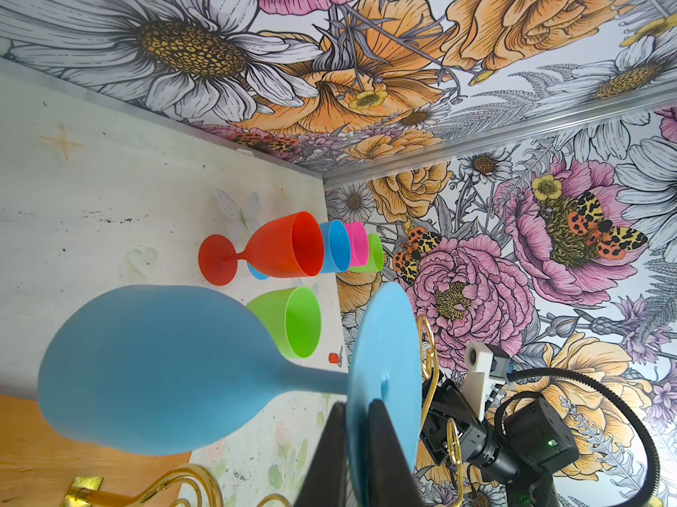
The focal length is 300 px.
Input: What's nearer the camera in this picture, the point at (374, 481) or the point at (88, 215)?
Output: point at (374, 481)
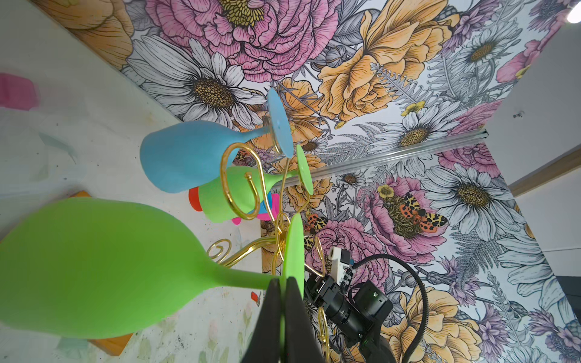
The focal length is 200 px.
Input: What's nearer the camera in this picture, the point at (239, 351) or the point at (353, 303)?
Output: point at (353, 303)
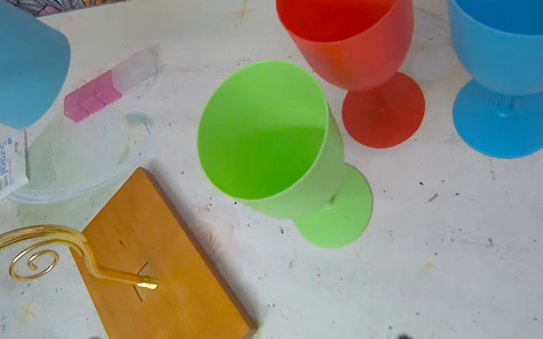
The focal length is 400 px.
Input: What's nearer the camera in this picture, the point at (526, 293) or the point at (135, 272)?
Output: point at (526, 293)
